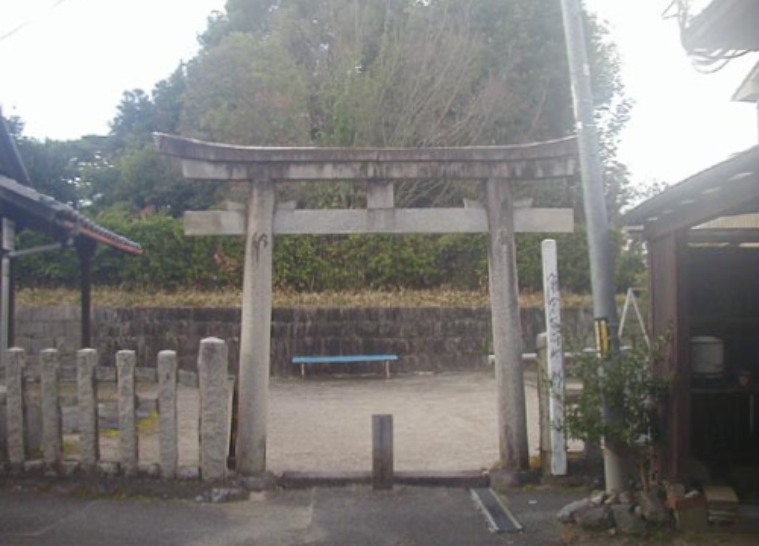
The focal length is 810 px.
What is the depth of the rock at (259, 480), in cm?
805.5
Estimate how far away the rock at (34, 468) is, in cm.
812.5
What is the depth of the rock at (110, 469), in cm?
799.6
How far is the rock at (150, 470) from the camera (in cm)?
793.4
